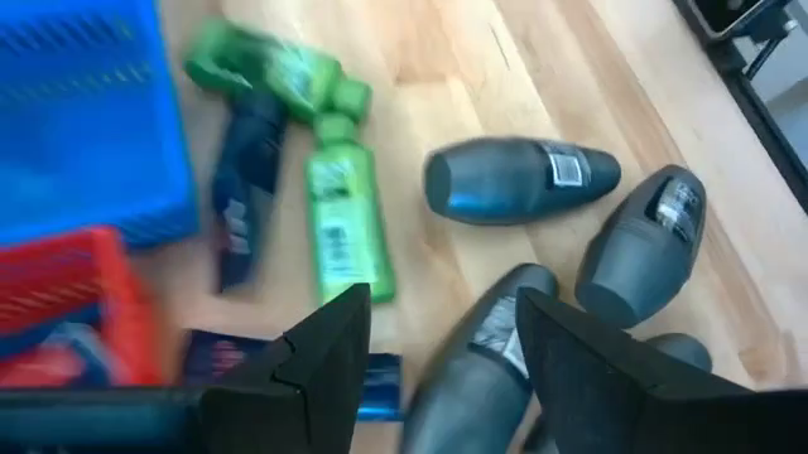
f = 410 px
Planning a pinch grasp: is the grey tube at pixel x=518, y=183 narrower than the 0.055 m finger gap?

Yep.

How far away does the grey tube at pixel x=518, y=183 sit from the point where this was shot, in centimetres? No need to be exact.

20 cm.

